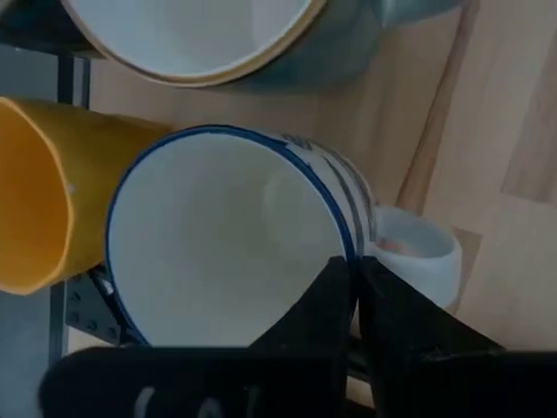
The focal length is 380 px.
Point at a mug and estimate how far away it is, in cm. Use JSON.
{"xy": [36, 166], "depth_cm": 19.4}
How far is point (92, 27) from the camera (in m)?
0.10
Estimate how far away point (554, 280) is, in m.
0.24
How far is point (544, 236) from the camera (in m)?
0.23
